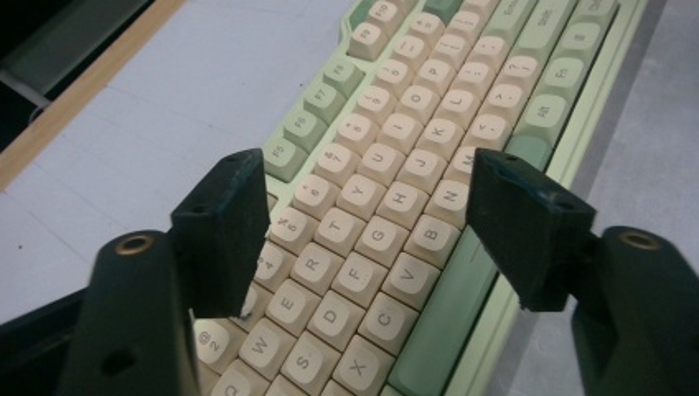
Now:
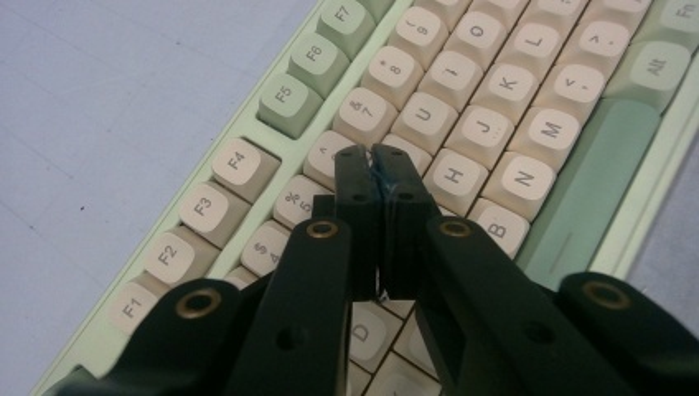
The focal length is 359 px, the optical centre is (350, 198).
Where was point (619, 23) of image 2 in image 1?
[515, 85]
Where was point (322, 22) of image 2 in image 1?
[306, 101]
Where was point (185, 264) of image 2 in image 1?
hidden
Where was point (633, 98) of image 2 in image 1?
[530, 134]
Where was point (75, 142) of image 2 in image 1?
[130, 203]
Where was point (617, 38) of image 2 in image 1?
[514, 95]
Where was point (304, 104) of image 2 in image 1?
[293, 157]
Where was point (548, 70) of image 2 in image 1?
[470, 120]
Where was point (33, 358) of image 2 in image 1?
hidden
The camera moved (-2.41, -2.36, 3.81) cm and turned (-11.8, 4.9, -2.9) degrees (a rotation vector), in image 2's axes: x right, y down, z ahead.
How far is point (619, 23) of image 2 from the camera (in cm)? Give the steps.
Match in image 1: (515, 85)
Lens distortion: small
With the camera's turn undone = (515, 85) rotated by (11.8, -4.9, 2.9) degrees = (499, 12)
Parallax in x = 499 - 619 = -120 px
Pixels from centre = 499 - 350 = 149 px
Depth = (focal length * move right - pixels from centre * move ahead) / parallax = (359 * (-2.41) - 149 * 3.81) / (-120) = (-865.19 - 567.69) / (-120) = -1432.88 / (-120) = 11.9 cm
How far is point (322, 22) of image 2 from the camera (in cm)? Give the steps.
Match in image 1: (306, 101)
Lens distortion: small
With the camera's turn undone = (306, 101) rotated by (11.8, -4.9, 2.9) degrees = (277, 10)
Parallax in x = 277 - 322 = -45 px
Pixels from centre = 277 - 350 = -73 px
Depth = (focal length * move right - pixels from centre * move ahead) / parallax = (359 * (-2.41) - (-73) * 3.81) / (-45) = (-865.19 - (-278.13)) / (-45) = -587.06 / (-45) = 13.0 cm
